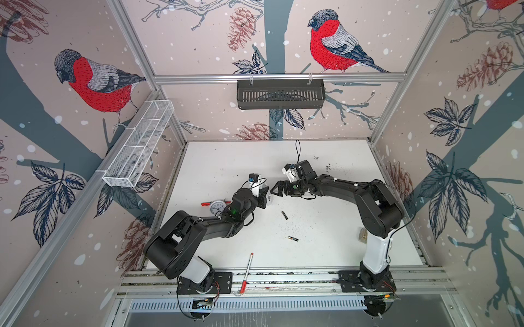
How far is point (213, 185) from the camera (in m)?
1.067
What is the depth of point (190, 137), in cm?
129.0
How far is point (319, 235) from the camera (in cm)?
86.9
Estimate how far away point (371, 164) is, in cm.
113.2
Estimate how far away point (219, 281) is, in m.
0.746
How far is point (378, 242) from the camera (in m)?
0.553
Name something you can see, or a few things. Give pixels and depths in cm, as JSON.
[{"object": "white wire mesh shelf", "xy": [146, 135], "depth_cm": 84.4}]
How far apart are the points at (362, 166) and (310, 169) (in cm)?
47.7
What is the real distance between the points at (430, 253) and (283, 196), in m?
0.661
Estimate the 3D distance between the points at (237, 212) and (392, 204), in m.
0.479
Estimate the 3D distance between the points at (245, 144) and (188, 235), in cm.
86.0
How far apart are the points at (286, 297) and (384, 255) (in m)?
0.376
